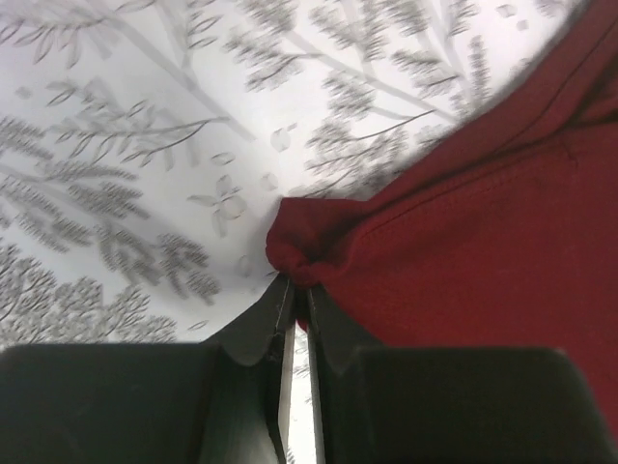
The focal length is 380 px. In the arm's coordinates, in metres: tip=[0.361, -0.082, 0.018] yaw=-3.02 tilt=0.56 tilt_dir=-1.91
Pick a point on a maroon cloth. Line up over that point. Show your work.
Maroon cloth: pixel (488, 246)
Where the gripper would land: (297, 281)
Error right in the picture ≈ 0.085 m
Error up in the picture ≈ 0.007 m
Picture right, in the arm's axes = (cos(yaw), sin(yaw)) = (cos(-3.02), sin(-3.02)) = (-0.993, -0.121)
Picture up, in the arm's axes = (-sin(yaw), cos(yaw)) = (0.121, -0.993)
Move = error right * picture right + error up * picture up = 0.085 * (-0.993, -0.121) + 0.007 * (0.121, -0.993) = (-0.084, -0.017) m
New position = tip + move = (0.361, -0.082) + (-0.084, -0.017) = (0.277, -0.099) m
Distance to move = sqrt((-0.084)^2 + (-0.017)^2) = 0.086 m
Already lined up (within 0.02 m)? 0.086 >= 0.02, so no
